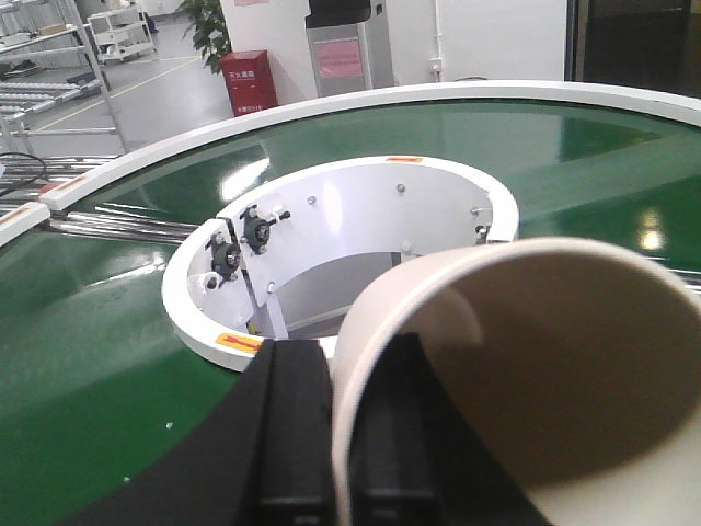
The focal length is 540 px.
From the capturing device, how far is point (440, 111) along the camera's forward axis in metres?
1.474

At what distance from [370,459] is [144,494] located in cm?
3.2

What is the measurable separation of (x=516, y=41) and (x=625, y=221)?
2.861 metres

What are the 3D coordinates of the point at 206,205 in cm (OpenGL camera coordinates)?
(-29.7, 7.5, -118.9)

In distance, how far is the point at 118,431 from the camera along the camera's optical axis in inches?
25.87

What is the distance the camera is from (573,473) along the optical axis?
0.432ft

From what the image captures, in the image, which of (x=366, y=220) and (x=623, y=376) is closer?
(x=623, y=376)

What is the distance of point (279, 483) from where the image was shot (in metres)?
0.078

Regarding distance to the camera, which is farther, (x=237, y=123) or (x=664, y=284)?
(x=237, y=123)

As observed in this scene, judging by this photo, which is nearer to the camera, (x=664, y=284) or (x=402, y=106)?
(x=664, y=284)

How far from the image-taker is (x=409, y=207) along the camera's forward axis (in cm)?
116.4

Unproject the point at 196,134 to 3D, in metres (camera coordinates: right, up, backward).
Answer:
(-0.416, 0.303, -1.553)

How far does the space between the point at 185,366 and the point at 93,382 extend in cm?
12.7

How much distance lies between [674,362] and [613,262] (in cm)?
2.7

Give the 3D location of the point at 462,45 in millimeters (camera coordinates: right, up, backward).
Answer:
(781, 1248, -3485)

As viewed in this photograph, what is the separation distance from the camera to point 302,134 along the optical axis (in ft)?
4.919

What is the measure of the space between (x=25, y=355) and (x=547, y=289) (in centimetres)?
87.3

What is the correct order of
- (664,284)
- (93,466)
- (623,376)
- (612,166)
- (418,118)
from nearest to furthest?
(664,284) < (623,376) < (93,466) < (612,166) < (418,118)

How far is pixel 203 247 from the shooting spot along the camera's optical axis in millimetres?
963

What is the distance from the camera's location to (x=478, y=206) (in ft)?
3.198

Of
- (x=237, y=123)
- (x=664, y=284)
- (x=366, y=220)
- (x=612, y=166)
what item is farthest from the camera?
(x=237, y=123)

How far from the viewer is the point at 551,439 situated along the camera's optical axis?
0.144 meters

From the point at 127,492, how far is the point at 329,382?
0.043 metres
